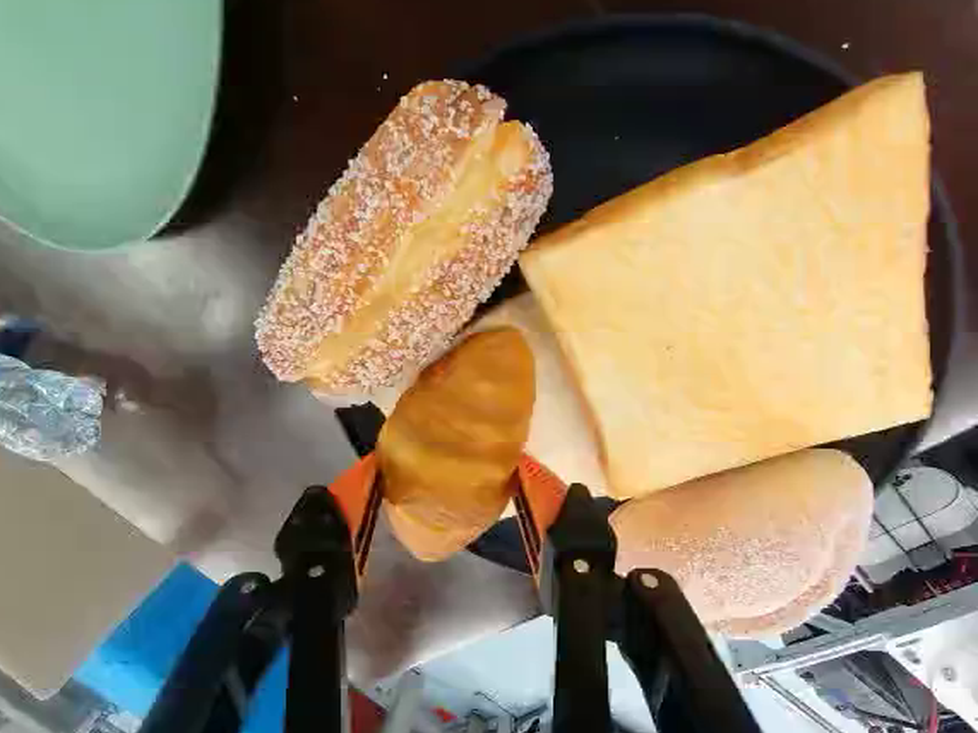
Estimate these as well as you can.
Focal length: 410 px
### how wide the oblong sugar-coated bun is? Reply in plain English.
Side to side, the width of the oblong sugar-coated bun is about 2.3 inches.

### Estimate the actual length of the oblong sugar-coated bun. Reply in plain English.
At full length, the oblong sugar-coated bun measures close to 4.5 inches.

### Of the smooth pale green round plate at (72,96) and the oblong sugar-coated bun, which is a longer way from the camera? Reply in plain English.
Comparing the smooth pale green round plate at (72,96) with the oblong sugar-coated bun, the object at greater depth is the smooth pale green round plate.

